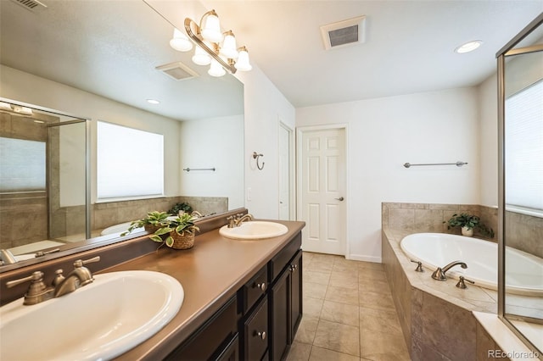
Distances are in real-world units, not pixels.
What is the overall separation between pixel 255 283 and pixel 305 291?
1632 millimetres

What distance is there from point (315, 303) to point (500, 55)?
226 centimetres

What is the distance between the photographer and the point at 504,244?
113 cm

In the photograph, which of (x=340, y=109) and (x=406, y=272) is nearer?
(x=406, y=272)

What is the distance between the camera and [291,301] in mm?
1444

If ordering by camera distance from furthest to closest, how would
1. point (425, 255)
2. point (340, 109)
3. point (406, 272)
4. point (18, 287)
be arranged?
point (340, 109)
point (425, 255)
point (406, 272)
point (18, 287)

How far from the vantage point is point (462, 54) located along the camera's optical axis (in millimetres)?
2016

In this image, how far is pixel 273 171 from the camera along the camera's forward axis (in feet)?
8.39

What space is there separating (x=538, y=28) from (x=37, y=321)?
2112 mm

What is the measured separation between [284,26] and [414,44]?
117cm

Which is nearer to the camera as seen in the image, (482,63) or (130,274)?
(130,274)

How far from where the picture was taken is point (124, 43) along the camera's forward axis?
99cm

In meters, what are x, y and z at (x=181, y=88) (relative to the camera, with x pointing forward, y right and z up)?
(1.31, -0.56, 0.57)

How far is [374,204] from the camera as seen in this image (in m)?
3.11

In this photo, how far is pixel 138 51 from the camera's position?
1.07 m

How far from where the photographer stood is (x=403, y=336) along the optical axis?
5.42ft

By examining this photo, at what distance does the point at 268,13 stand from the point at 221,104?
713mm

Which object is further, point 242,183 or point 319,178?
point 319,178

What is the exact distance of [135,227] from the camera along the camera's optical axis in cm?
102

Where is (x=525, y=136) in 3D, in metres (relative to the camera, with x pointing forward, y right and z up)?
(1.19, 1.43, 0.25)

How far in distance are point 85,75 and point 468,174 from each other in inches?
149

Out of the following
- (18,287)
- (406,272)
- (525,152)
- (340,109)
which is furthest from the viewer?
(340,109)

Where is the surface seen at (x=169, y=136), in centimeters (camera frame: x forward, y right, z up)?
(124, -60, 26)
